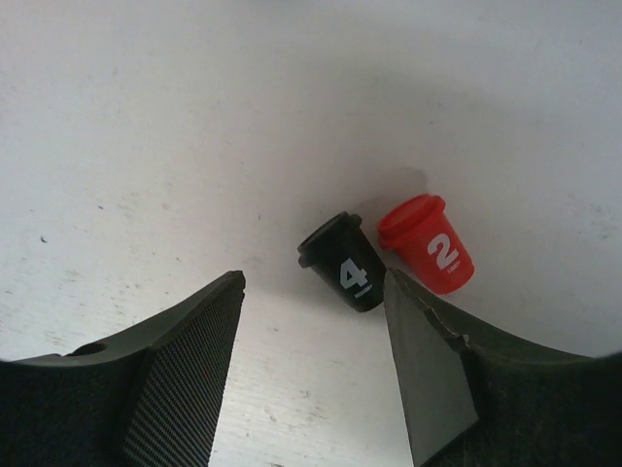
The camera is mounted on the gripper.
Q1. I want to know how far point x=264, y=310 is from the camera.
A1. Point x=264, y=310 sits about 20.1 centimetres away.

Q2. From this vantage point, how far off is point x=443, y=375?
A2. The depth is 8.1 centimetres.

Q3. Where along the depth axis is point x=46, y=98, counting from the camera?
A3. Somewhere near 20.7 centimetres.

Q4. What's the camera's distance to point x=29, y=56?
A4. Point x=29, y=56 sits about 20.7 centimetres away.

Q5. Work out how far point x=284, y=196 is from the camera's viewpoint.
A5. About 20.2 centimetres from the camera.

